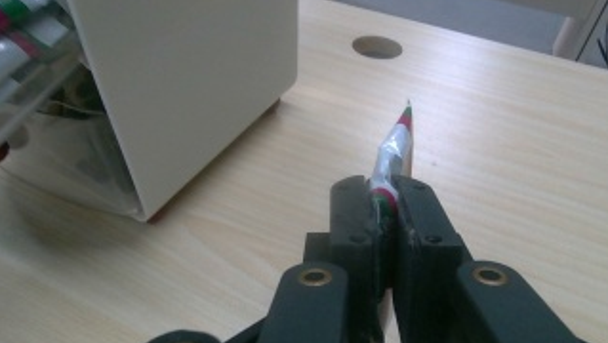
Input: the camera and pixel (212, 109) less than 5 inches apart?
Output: No
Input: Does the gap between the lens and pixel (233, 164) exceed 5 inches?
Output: Yes
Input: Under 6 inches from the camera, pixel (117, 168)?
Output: No
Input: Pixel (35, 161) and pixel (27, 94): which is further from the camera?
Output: Pixel (35, 161)
